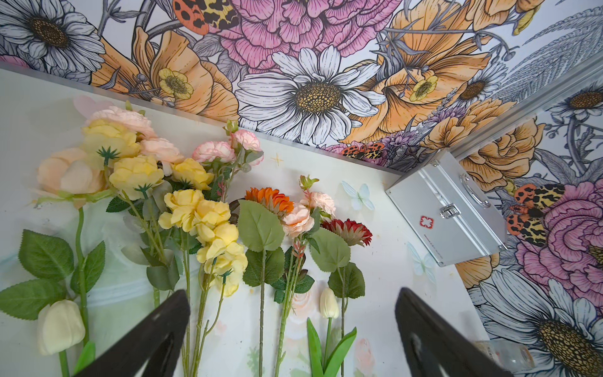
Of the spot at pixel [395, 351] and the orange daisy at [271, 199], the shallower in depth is the orange daisy at [271, 199].
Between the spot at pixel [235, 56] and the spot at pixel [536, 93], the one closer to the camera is the spot at pixel [235, 56].
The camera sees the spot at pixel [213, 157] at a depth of 35.8 centimetres.
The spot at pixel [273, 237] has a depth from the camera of 33.8 centimetres.
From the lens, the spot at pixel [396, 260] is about 53.1 centimetres away.
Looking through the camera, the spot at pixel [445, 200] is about 55.4 centimetres away.
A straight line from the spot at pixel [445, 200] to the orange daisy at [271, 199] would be 48.2 centimetres long.
